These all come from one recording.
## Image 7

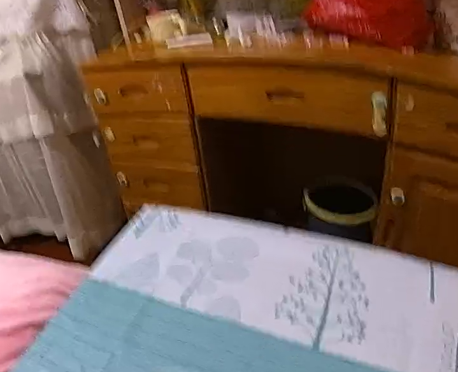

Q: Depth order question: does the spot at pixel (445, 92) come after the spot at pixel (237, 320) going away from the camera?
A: Yep
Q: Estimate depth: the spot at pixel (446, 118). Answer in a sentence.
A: In camera coordinates, the spot at pixel (446, 118) has a depth of 29.6 inches.
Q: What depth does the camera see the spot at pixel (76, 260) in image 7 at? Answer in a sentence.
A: The camera sees the spot at pixel (76, 260) in image 7 at a depth of 52.3 inches.
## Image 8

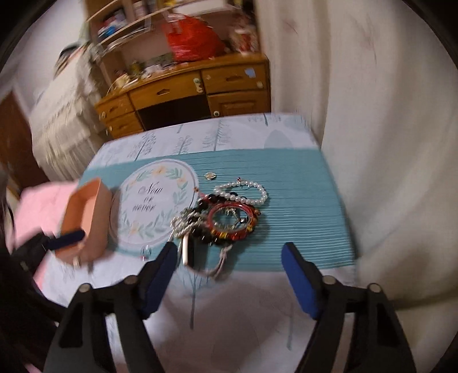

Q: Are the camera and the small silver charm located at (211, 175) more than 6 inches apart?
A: Yep
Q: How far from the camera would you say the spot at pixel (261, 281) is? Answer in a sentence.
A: The spot at pixel (261, 281) has a depth from the camera of 7.7 inches.
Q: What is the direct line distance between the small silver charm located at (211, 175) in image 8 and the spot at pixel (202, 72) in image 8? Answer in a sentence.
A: The estimated distance from the spot at pixel (202, 72) in image 8 to the small silver charm located at (211, 175) in image 8 is 29.8 inches.
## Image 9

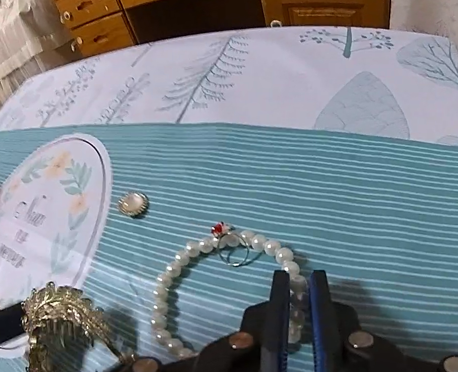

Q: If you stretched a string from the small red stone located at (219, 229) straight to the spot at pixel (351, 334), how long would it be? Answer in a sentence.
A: The small red stone located at (219, 229) and the spot at pixel (351, 334) are 3.7 inches apart.
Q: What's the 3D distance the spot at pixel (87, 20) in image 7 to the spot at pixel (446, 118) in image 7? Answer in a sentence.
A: Going straight from the spot at pixel (87, 20) in image 7 to the spot at pixel (446, 118) in image 7 covers 41.6 inches.
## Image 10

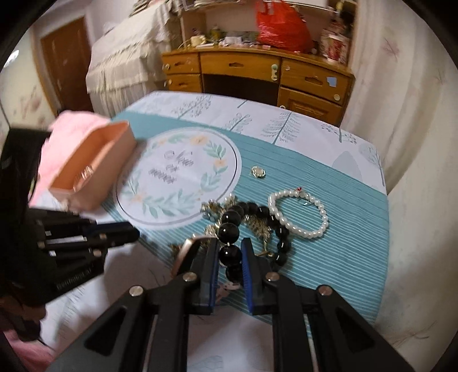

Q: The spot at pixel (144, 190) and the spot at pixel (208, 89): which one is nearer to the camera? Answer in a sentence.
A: In the comparison between the spot at pixel (144, 190) and the spot at pixel (208, 89), the closer to the camera is the spot at pixel (144, 190).
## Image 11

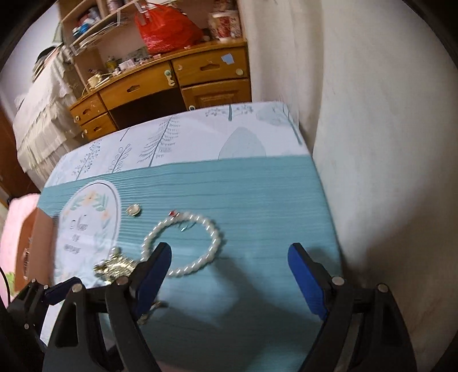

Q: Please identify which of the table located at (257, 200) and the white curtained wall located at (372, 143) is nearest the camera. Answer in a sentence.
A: Weighing the table located at (257, 200) against the white curtained wall located at (372, 143) for camera distance, the nearer is the white curtained wall.
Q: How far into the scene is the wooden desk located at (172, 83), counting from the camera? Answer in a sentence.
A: The wooden desk located at (172, 83) lies at roughly 26.9 inches from the camera.
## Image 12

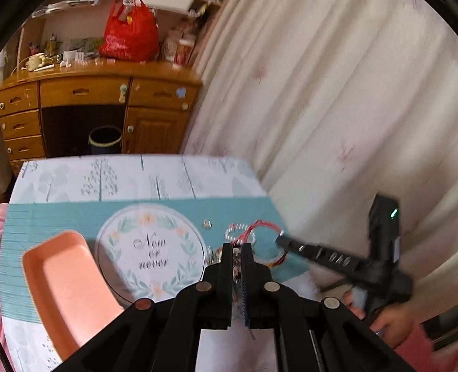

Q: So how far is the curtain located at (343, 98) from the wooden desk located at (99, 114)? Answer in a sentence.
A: The Euclidean distance from the curtain located at (343, 98) to the wooden desk located at (99, 114) measures 38.7 inches.
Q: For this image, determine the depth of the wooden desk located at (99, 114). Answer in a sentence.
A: The range from the camera to the wooden desk located at (99, 114) is 29.2 inches.
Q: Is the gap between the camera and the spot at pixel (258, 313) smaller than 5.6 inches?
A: Yep
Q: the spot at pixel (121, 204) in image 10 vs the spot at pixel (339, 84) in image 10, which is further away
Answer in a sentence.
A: Checking the spot at pixel (121, 204) in image 10 against the spot at pixel (339, 84) in image 10, the farther from the camera turns out to be the spot at pixel (339, 84) in image 10.
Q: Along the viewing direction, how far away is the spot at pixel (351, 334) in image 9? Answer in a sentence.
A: The depth of the spot at pixel (351, 334) in image 9 is 2.9 inches.
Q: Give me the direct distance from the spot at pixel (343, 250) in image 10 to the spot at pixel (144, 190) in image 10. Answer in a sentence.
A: The distance from the spot at pixel (343, 250) in image 10 to the spot at pixel (144, 190) in image 10 is 10.6 inches.
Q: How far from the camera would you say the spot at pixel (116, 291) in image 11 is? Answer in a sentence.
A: Judging by eye, the spot at pixel (116, 291) in image 11 is 2.3 inches from the camera.
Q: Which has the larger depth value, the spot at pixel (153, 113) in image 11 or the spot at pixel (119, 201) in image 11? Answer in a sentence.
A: Of the spot at pixel (153, 113) in image 11 and the spot at pixel (119, 201) in image 11, the one sitting further away is the spot at pixel (153, 113) in image 11.
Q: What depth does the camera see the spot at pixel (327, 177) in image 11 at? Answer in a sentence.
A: The spot at pixel (327, 177) in image 11 appears at a camera distance of 6.3 inches.
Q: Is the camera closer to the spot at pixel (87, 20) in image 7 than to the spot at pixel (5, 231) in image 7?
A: Yep
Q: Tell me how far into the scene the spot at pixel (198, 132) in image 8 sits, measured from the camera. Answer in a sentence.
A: Seen from the camera, the spot at pixel (198, 132) in image 8 lies at a depth of 16.1 inches.
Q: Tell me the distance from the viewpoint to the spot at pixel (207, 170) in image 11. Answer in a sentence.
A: The camera sees the spot at pixel (207, 170) in image 11 at a depth of 8.2 inches.
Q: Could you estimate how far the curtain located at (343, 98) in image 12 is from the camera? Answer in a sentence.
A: The distance from the camera to the curtain located at (343, 98) in image 12 is 12.7 inches.
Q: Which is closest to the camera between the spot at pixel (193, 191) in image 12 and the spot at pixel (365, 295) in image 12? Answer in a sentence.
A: Between the spot at pixel (193, 191) in image 12 and the spot at pixel (365, 295) in image 12, the lens is nearest to the spot at pixel (365, 295) in image 12.
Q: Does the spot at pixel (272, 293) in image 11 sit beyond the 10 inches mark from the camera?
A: Nope
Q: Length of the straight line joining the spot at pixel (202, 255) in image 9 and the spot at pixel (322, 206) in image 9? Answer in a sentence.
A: The spot at pixel (202, 255) in image 9 and the spot at pixel (322, 206) in image 9 are 2.6 inches apart.
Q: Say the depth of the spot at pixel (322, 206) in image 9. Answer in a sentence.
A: Looking through the camera, the spot at pixel (322, 206) in image 9 is about 6.0 inches away.
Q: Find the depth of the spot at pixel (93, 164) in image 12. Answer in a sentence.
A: The scene depth at the spot at pixel (93, 164) in image 12 is 14.3 inches.
